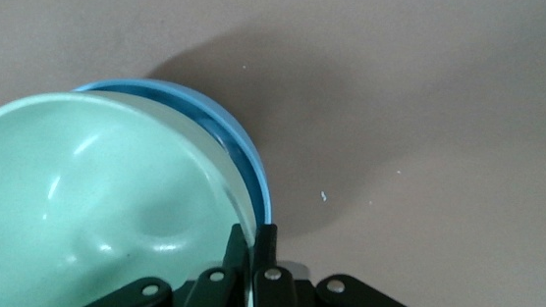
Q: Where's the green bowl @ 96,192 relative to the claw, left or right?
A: Easy: left.
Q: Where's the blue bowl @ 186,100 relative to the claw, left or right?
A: Easy: left.
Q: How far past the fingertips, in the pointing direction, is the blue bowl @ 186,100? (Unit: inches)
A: About 1.1 inches along the axis.
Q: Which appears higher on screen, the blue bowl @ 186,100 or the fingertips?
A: In the frame, the blue bowl @ 186,100 appears higher than the fingertips.
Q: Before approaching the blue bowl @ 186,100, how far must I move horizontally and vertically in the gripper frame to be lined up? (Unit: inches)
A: The gripper should go 1.4 inches left and 2.4 inches up.
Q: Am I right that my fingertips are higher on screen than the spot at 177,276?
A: Yes.
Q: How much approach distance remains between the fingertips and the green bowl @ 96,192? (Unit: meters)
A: 0.035 meters ahead.
